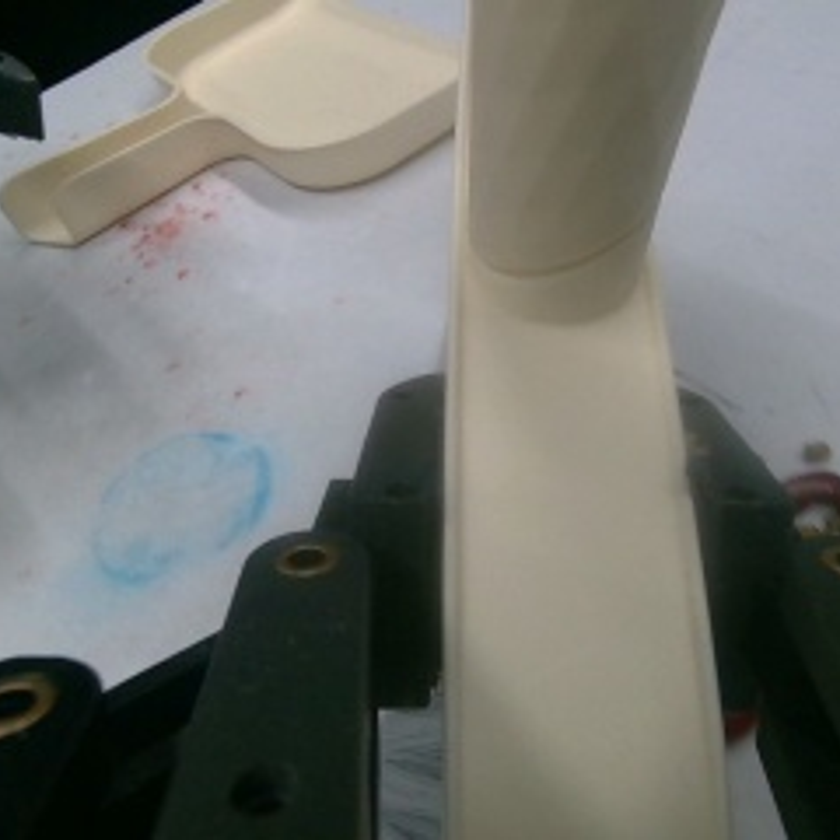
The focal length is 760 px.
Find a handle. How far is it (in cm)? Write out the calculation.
Location: (89, 183)
Edges: (15, 226), (220, 119)
Span in pixels = sqrt((220 - 15)**2 + (226 - 119)**2) = 231 px
True span ~ 8.8 cm
Distance from the camera = focal length * true span / span in pixels = 760 * 8.8 / 231 = 29.0 cm
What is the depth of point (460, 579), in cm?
7.8
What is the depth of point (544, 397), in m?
0.09
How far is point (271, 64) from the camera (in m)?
0.34
